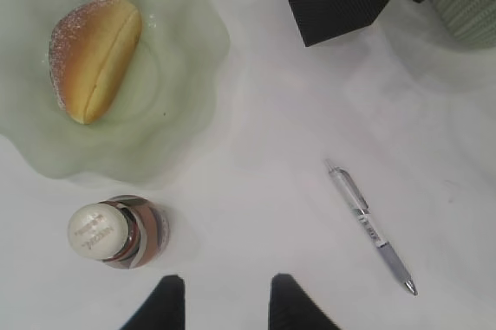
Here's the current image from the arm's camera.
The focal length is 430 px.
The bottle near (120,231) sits 24 cm from the camera.
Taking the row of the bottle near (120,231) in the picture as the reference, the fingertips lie below it.
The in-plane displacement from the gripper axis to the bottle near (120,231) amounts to 6 cm left and 4 cm down.
